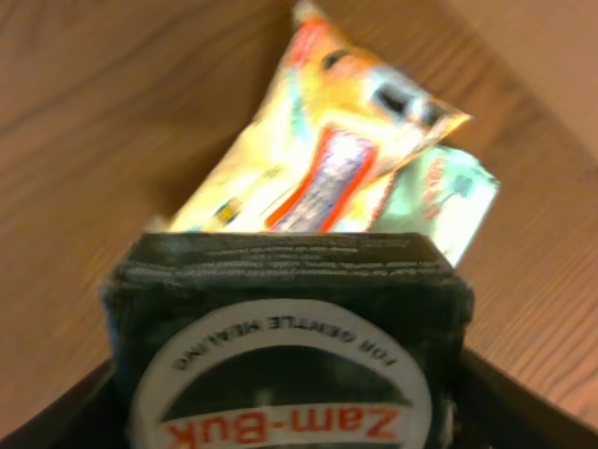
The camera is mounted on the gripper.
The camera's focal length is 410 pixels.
Query: I'm checking: point x=10, y=139 further than 48 centimeters from the camera?
Result: no
Query: Tell me the distance between point x=243, y=156 and point x=140, y=38. (in centimetres)
Result: about 12.5 centimeters
Query: If I'm looking through this camera, how far away is point x=6, y=322? (in centimetres)
Result: about 25.6 centimeters
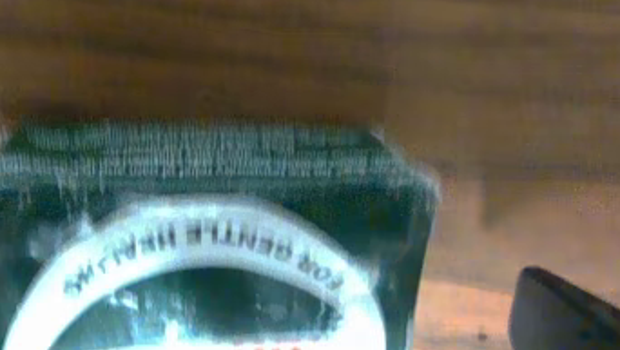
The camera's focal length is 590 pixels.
Query: I'm checking: point x=381, y=111 further than 20 centimeters from the camera?
Result: no
Query: Tell me the distance between point x=272, y=329 and point x=397, y=97. (in centimetres)
Result: about 4.4 centimeters
Query: If I'm looking through this camera, how far away is point x=122, y=57? (in centimetres)
Result: about 9.0 centimeters
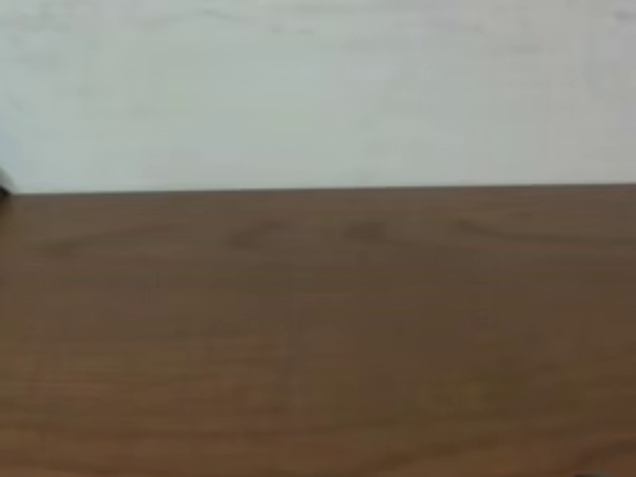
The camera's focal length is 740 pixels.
Query: I'm checking: point x=519, y=364 further than 80 centimeters from the camera?
Result: no
Query: Tell me the distance between point x=226, y=62 and point x=60, y=444. (in centimetres)
Result: about 31.8 centimeters
Query: If I'm looking through this camera, how far away is point x=73, y=5? (in centimetres)
Result: about 51.9 centimeters
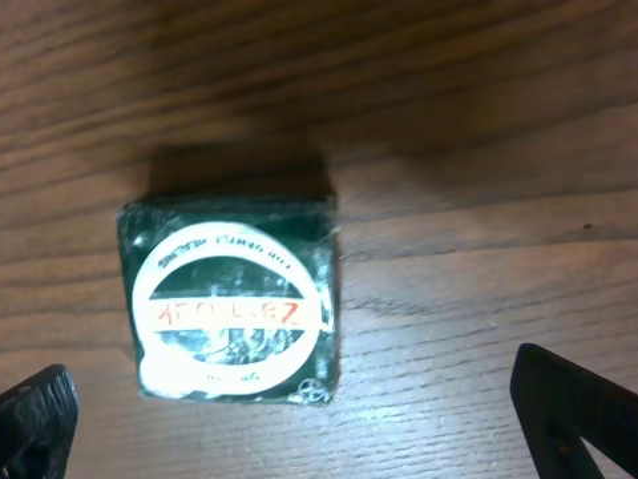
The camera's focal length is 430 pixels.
Query: I'm checking: point x=148, y=249 further than 20 centimeters from the camera?
Result: no
Query: Tell me the distance between point x=628, y=296 and point x=196, y=366. (in centimetres)
Result: about 13.8 centimeters
Query: If I'm looking through this camera, how far away is point x=48, y=306? (in centimetres)
Result: about 15.4 centimeters
